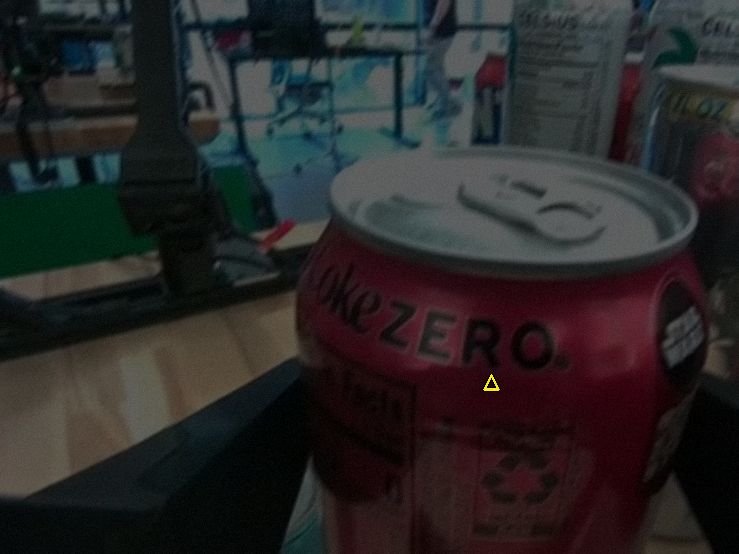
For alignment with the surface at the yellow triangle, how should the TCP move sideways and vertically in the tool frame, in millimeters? The move is 5 millimetres left and 21 millimetres up.
